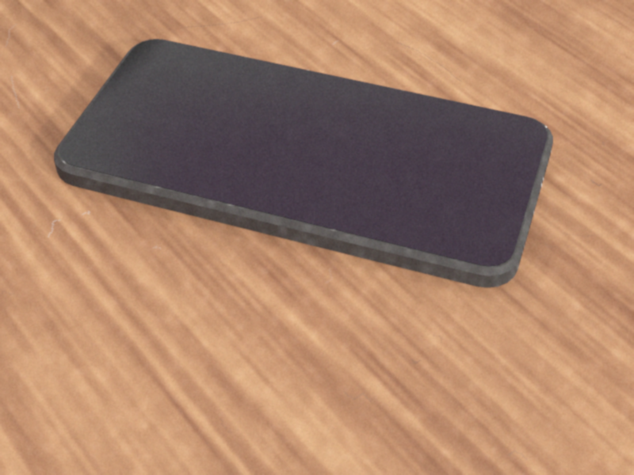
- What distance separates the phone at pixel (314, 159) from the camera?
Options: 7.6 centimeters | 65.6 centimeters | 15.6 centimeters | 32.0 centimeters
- 32.0 centimeters
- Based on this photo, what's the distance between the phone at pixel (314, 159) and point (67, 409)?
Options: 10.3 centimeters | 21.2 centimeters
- 10.3 centimeters
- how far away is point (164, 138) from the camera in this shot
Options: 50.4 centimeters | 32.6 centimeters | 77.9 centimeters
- 32.6 centimeters
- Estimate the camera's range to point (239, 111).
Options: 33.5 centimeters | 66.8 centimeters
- 33.5 centimeters
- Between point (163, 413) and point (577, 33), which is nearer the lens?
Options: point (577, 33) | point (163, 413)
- point (163, 413)
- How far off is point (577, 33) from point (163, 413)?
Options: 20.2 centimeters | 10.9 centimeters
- 20.2 centimeters
